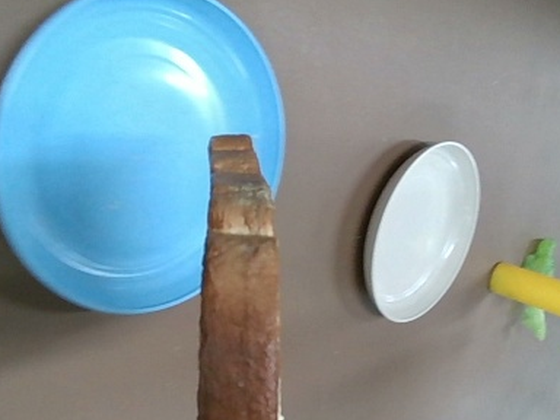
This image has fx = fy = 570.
Prompt: Can you tell if the blue plate seen at [104, 145] is more than 23cm away from the camera? Answer yes or no.
Response: Yes

Prompt: How far does the camera sit from the spot at pixel [293, 239]? Answer in centimetres. Number only.
Response: 49.6

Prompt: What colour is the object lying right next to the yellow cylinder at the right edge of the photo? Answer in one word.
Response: Green

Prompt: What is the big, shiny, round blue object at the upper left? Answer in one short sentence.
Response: It is a plate.

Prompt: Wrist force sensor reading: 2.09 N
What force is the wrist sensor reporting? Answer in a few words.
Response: 2.09 N

Prompt: Check whether the distance from the camera to the beige plate seen at [423, 229] is below 100cm. Answer yes or no.
Response: Yes

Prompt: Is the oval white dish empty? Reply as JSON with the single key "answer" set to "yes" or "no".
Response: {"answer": "yes"}

